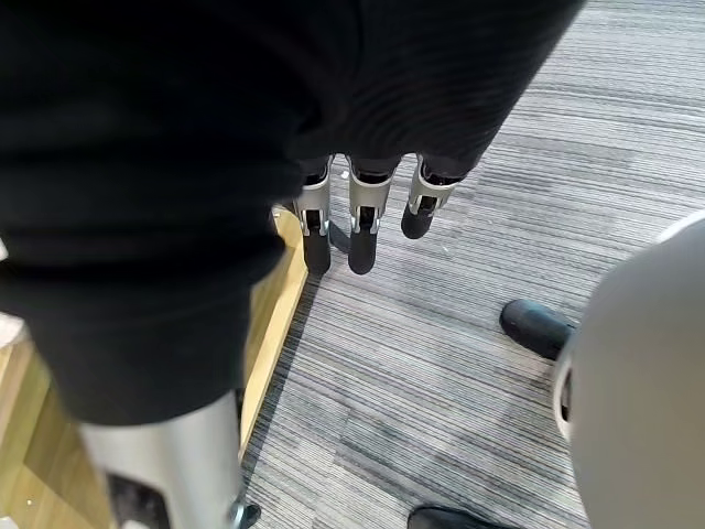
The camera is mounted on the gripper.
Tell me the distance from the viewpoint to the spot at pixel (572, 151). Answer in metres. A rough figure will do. 0.53 metres
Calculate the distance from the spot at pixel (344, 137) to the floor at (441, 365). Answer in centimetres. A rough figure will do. 53 centimetres
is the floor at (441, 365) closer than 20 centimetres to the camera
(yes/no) No
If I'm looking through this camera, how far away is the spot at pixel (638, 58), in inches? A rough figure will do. 20 inches
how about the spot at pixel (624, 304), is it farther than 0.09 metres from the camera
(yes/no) Yes
